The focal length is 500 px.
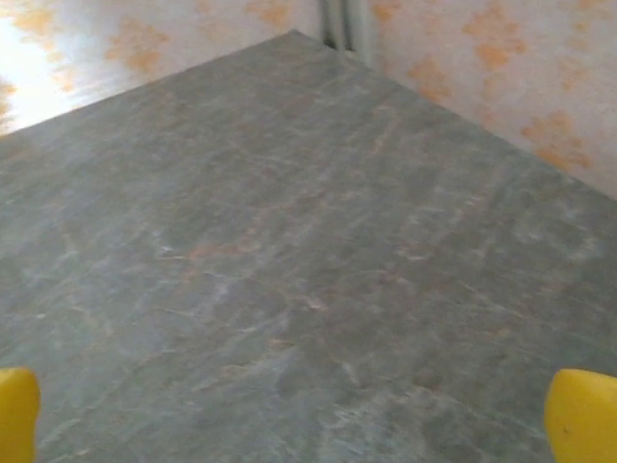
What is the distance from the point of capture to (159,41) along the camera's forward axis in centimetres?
46.5

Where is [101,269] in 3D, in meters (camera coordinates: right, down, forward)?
(-0.120, 0.022, 0.289)

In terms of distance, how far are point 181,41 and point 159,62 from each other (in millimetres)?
29

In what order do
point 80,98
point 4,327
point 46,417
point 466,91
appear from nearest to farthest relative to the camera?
point 46,417, point 4,327, point 466,91, point 80,98

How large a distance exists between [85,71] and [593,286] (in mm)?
435

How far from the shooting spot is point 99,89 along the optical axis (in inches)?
18.20

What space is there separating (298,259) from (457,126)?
6.20 inches

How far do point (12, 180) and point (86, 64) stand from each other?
0.134m

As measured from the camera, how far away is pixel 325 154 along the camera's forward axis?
343 mm

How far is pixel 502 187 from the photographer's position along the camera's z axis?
0.959 feet

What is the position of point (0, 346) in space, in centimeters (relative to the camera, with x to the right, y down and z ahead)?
(-16.0, 6.0, 25.6)

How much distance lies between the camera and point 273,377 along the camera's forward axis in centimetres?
22.2

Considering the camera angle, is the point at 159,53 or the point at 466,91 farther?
the point at 159,53

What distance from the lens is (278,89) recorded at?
1.405ft

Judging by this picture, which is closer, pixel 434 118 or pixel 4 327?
pixel 4 327

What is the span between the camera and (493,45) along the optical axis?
36.3 centimetres

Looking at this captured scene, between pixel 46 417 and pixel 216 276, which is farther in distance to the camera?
pixel 216 276

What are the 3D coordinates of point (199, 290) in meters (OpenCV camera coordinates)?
(-0.058, 0.031, 0.266)

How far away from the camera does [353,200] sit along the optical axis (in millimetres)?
302

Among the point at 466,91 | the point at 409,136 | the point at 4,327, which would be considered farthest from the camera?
the point at 466,91

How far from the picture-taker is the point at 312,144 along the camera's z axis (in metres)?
0.355

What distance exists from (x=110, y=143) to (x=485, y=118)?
306 mm

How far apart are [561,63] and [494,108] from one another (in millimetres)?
78
